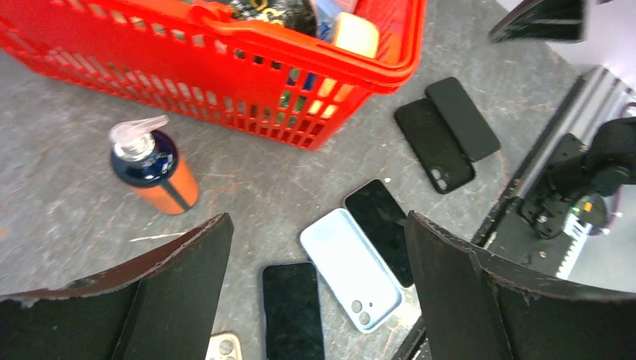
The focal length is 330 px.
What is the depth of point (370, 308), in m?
0.41
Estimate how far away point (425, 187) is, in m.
0.48
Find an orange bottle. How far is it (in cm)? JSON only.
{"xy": [148, 164], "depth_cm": 27.3}
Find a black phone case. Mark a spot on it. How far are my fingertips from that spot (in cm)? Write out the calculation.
Where the fingertips would meet: pixel (319, 221), depth ~ 14.9 cm
Black phone case: pixel (466, 123), depth ~ 52.5 cm
Ahead = object depth - fingertip depth = 52.5 - 14.9 = 37.6 cm
Right of the fingertips ~ 23.5 cm
Down from the fingertips ~ -11.2 cm
Total distance = sqrt(ahead**2 + right**2 + down**2) = sqrt(37.6**2 + 23.5**2 + (-11.2)**2) = 45.7 cm
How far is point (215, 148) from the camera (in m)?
0.44
